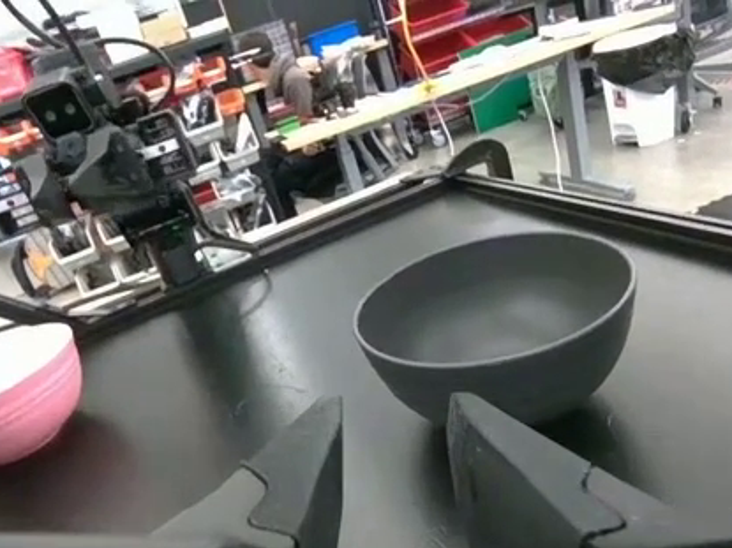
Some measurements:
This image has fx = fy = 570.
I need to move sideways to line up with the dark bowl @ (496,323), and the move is 9.1 centimetres right.
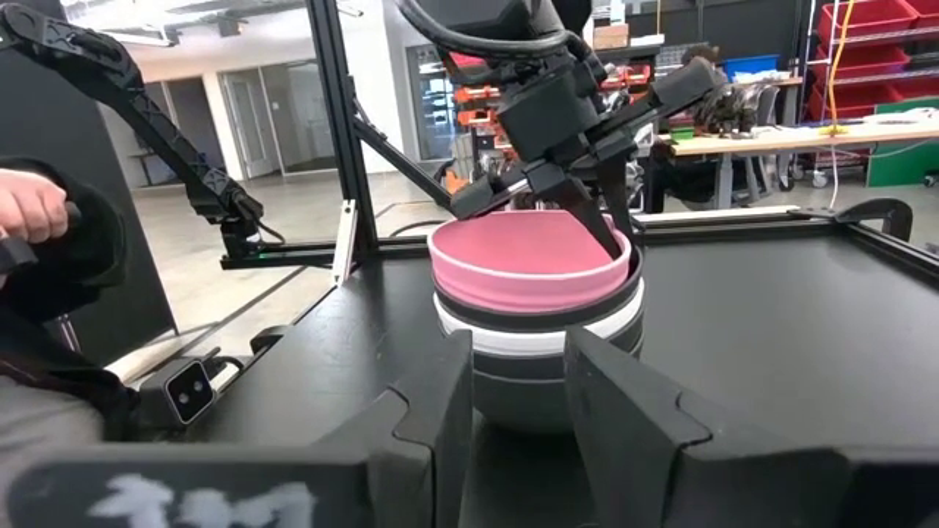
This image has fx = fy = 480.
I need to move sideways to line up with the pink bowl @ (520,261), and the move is 2.7 centimetres right.
